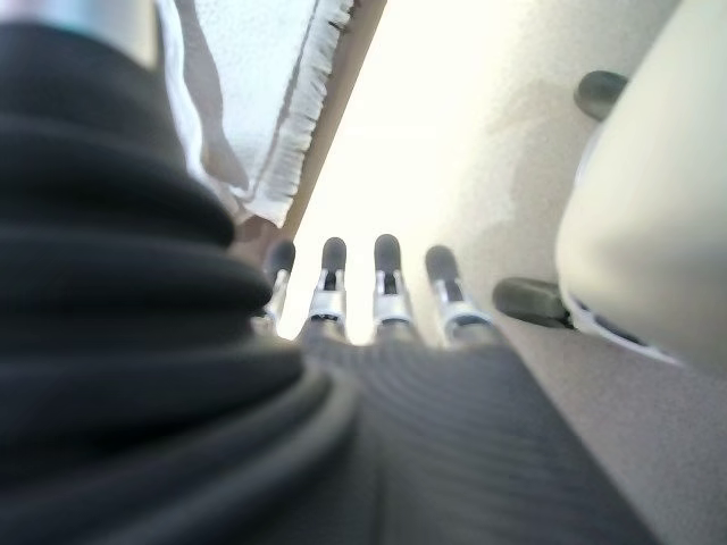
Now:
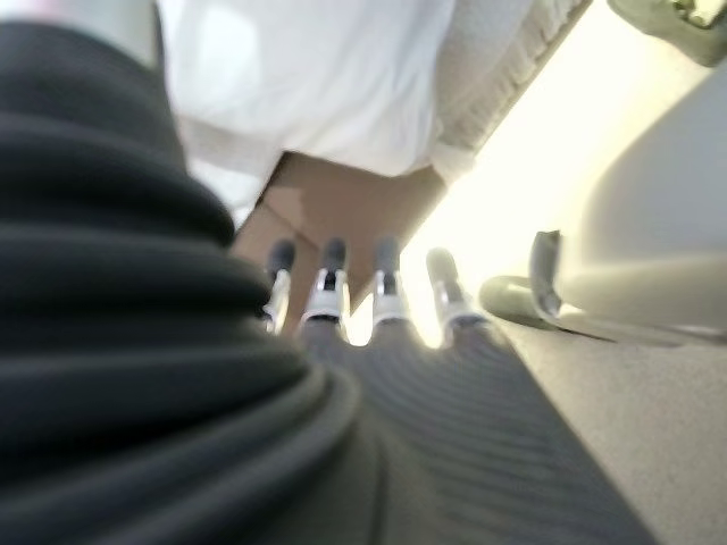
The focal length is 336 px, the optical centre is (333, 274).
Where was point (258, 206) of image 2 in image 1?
hidden
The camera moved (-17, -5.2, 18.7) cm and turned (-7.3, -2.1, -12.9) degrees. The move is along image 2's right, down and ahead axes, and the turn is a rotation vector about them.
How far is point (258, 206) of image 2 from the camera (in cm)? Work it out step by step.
Same point in image 1: hidden, so can't triangulate
Depth by eye: about 42.0 cm
